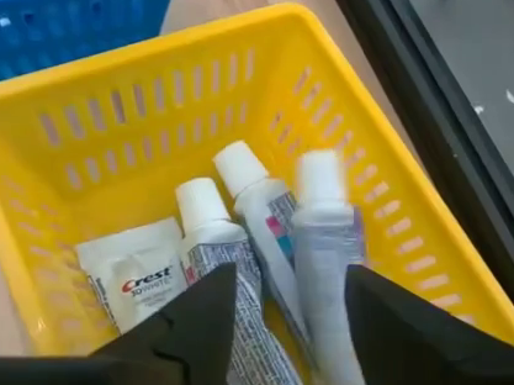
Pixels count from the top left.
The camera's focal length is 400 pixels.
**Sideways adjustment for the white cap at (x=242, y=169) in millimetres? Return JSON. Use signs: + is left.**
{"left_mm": 18}

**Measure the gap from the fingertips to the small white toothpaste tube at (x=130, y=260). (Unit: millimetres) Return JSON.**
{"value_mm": 62}

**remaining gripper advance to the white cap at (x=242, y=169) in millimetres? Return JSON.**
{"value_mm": 50}

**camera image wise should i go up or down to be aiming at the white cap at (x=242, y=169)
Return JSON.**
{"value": "up"}

